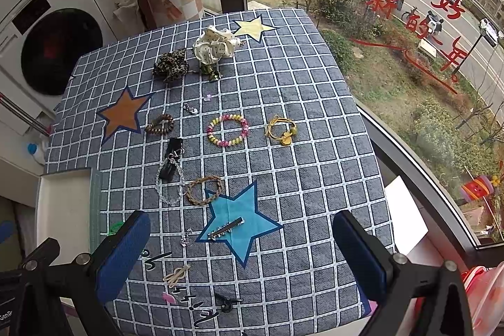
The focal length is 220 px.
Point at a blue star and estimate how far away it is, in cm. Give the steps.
Pixel: (225, 208)
Endpoints: (214, 200), (255, 238)
Size in pixels = sqrt((255 - 214)^2 + (238 - 200)^2) = 56 px
Actual size ≈ 9.0 cm
Depth = focal length * actual size / size in pixels = 220 * 9.0 / 56 = 35.4 cm
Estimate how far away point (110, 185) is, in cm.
37.3
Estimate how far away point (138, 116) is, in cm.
42.7
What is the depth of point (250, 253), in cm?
31.0
